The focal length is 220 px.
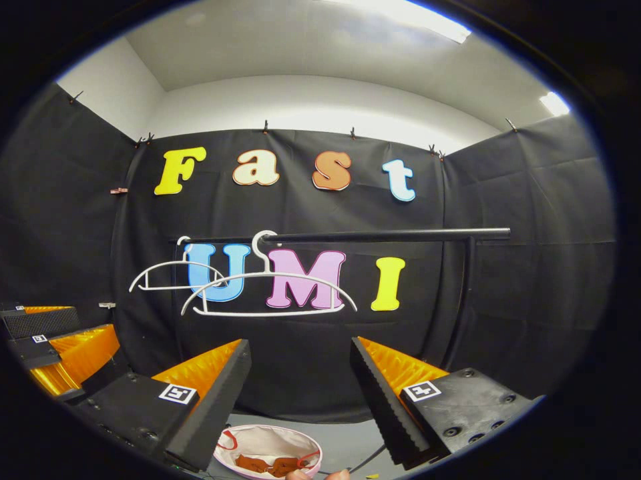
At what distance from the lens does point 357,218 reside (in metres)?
1.070

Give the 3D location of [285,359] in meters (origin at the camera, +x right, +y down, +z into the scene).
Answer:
(-0.158, 0.671, 0.892)

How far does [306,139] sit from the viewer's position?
1115 mm

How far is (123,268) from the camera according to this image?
78.8cm

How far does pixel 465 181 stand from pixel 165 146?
1894 mm

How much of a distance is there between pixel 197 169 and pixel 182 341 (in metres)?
1.029

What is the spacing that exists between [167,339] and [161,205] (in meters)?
0.811

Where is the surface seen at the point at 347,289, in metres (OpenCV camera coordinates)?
(0.132, 0.267, 0.986)

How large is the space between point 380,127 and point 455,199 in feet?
2.629

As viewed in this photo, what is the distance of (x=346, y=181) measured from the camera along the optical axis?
1.098m

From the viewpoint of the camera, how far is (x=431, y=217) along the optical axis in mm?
1161

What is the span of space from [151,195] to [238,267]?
69.1 cm

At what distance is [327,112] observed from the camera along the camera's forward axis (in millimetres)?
1308

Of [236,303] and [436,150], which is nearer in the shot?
[236,303]

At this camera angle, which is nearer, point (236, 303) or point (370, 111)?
point (236, 303)

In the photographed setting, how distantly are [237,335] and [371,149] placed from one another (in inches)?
55.52

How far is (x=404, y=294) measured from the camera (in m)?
1.040

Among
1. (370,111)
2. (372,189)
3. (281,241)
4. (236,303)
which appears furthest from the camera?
(370,111)

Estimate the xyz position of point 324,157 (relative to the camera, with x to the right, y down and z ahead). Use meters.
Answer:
(0.033, -0.522, 1.105)

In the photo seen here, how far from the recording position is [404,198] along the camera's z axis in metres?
1.150

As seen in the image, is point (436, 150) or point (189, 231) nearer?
point (189, 231)

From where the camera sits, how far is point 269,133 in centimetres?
106.9

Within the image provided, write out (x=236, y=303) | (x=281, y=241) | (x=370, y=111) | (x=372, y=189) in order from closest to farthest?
1. (x=281, y=241)
2. (x=236, y=303)
3. (x=372, y=189)
4. (x=370, y=111)
